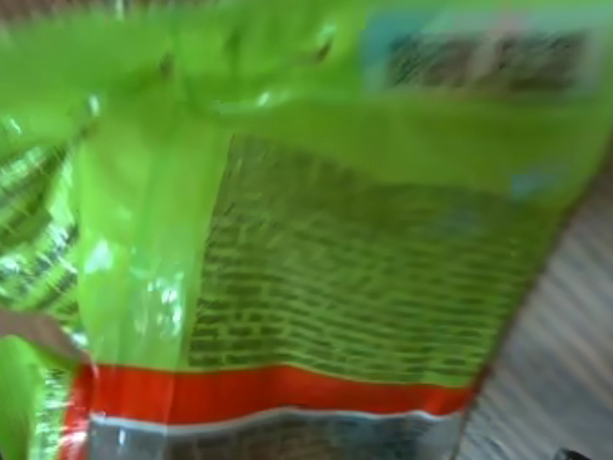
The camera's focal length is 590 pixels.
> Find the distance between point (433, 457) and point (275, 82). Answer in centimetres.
About 8.4 centimetres
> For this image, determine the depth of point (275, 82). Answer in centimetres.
About 9.8 centimetres
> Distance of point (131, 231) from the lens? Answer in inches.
About 3.4 inches
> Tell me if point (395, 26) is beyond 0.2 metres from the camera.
No
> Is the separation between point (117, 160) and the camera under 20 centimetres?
Yes
